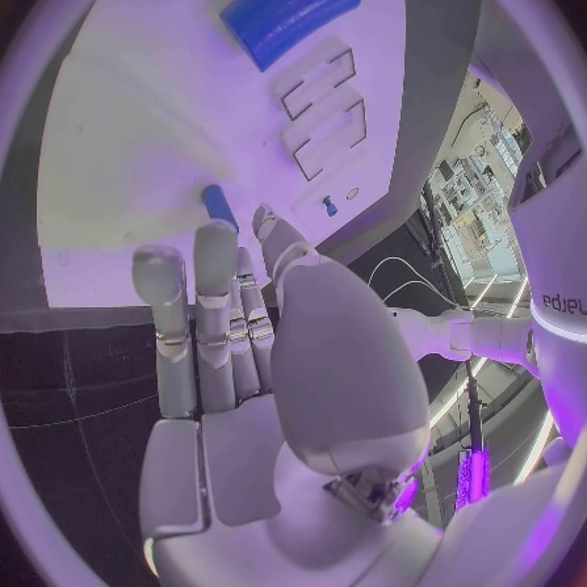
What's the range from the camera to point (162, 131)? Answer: Maybe 0.073 m.
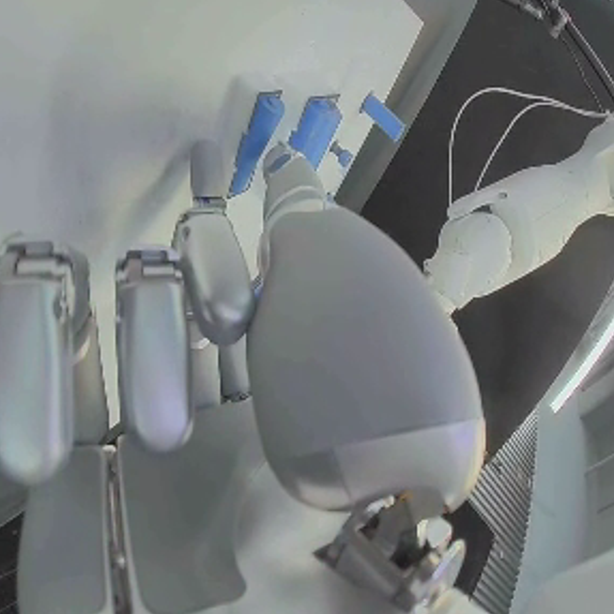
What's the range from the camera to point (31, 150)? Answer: Maybe 0.054 m.
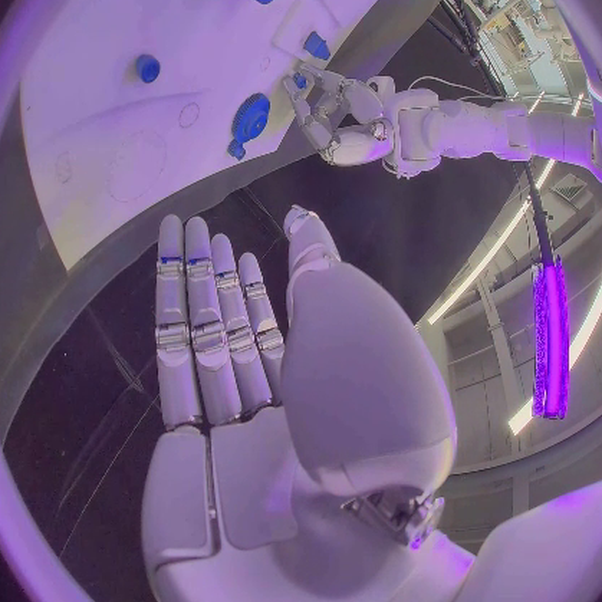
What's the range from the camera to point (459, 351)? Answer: Maybe 2.135 m.
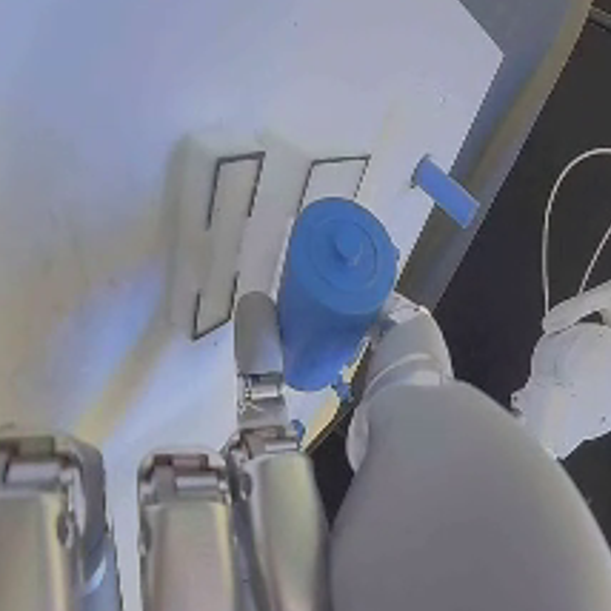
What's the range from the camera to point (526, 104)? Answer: Maybe 0.447 m.
